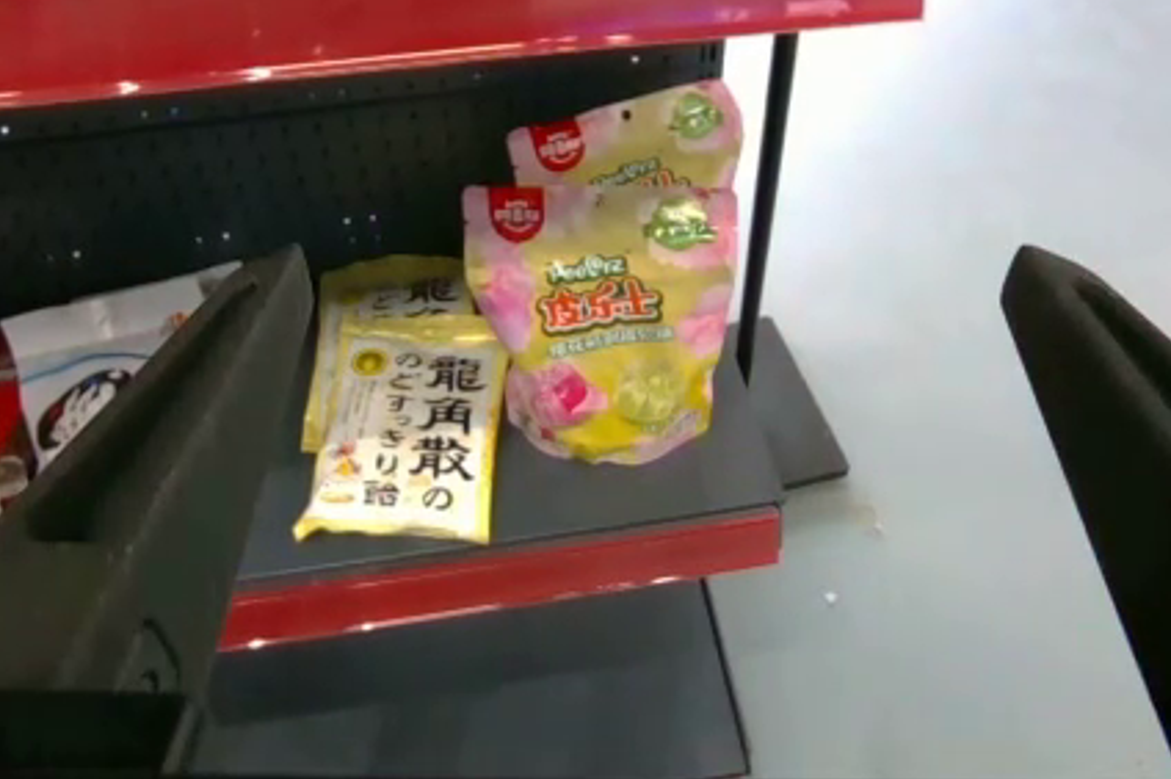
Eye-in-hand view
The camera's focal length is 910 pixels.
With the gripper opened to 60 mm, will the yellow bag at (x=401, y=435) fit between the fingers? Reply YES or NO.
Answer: NO
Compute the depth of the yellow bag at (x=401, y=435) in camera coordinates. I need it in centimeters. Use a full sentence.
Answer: Relative to the camera, the yellow bag at (x=401, y=435) sits at a depth of 65.2 cm.
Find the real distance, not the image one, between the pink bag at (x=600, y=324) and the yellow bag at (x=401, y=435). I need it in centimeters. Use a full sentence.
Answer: The real-world distance between the pink bag at (x=600, y=324) and the yellow bag at (x=401, y=435) is approximately 17.2 cm.
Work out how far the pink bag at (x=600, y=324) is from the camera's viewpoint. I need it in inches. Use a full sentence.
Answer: The pink bag at (x=600, y=324) sits 23.4 in from the camera.
